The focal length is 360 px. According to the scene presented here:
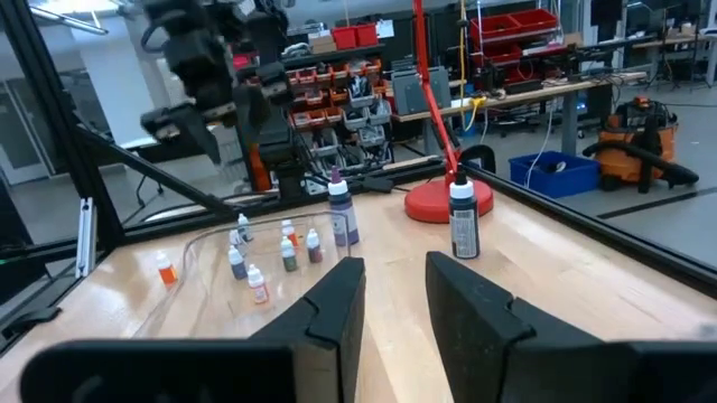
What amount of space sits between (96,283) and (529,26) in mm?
4847

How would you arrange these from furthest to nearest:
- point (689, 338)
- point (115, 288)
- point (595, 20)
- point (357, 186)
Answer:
point (595, 20)
point (357, 186)
point (115, 288)
point (689, 338)

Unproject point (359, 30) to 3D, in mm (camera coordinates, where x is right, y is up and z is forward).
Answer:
(-12, 1072, 2246)

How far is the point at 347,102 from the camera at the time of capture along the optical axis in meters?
2.357

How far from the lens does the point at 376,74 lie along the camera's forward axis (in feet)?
7.744

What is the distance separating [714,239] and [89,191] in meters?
2.605

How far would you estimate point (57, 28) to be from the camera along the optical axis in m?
3.990

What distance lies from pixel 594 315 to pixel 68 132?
0.839m

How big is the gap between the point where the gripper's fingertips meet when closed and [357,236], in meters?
0.453

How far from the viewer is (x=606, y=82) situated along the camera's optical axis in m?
2.630

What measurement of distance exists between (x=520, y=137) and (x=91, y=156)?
376.7 cm

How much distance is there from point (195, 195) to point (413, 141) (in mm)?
2500

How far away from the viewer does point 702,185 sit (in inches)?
93.98

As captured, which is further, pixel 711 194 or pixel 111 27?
pixel 111 27

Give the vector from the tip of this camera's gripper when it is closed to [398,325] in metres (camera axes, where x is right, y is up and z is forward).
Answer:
(0.027, -0.105, 0.250)

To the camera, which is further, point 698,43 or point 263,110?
point 698,43

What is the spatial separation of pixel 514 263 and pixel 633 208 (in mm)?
2392

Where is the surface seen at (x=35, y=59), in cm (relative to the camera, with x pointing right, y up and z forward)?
(-55.5, 24.2, 60.7)

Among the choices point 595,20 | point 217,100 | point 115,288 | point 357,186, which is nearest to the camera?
point 217,100

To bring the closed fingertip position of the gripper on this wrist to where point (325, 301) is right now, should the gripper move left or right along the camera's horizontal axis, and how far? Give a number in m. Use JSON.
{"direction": "left", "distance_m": 0.018}

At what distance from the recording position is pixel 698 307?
0.318m

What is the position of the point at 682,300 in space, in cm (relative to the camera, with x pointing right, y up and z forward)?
(29.7, -9.1, 32.9)

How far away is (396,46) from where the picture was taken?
11.750 feet

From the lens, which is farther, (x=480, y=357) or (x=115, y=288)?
(x=115, y=288)

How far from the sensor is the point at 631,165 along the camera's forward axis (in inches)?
95.65

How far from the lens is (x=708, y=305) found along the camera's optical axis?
0.319m

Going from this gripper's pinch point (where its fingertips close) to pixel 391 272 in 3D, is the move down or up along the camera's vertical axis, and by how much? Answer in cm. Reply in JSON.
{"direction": "down", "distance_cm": 7.2}
